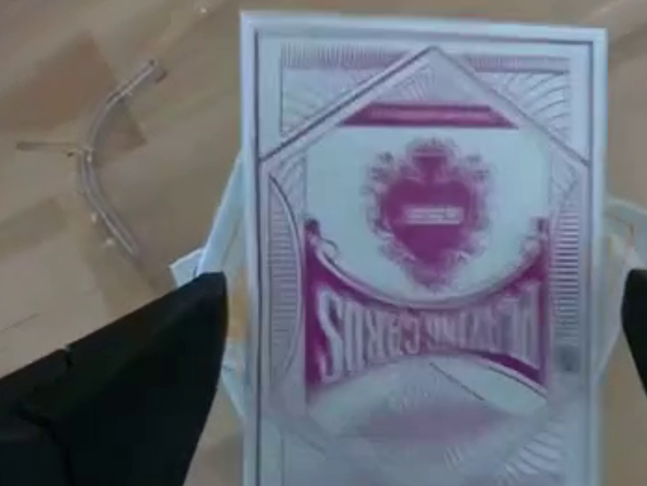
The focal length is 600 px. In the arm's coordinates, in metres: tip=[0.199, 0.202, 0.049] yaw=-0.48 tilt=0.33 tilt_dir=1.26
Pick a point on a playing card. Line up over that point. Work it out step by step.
Playing card: at (417, 248)
Spot straight below the gripper: (430, 295)
Error right in the image ≈ -0.002 m
Error up in the image ≈ 0.008 m
Image right, in the arm's axes = (cos(yaw), sin(yaw)) = (cos(-0.48), sin(-0.48)) = (0.887, -0.462)
Image up, in the arm's axes = (-sin(yaw), cos(yaw)) = (0.462, 0.887)
Move = error right × image right + error up × image up = -0.002 × (0.887, -0.462) + 0.008 × (0.462, 0.887) = (0.002, 0.008) m
Target = tip + move = (0.199, 0.202) + (0.002, 0.008) = (0.201, 0.210) m
Distance to move = √(0.002² + 0.008²) = 0.008 m
Lined up already (within 0.02 m)? 0.008 < 0.02, so yes
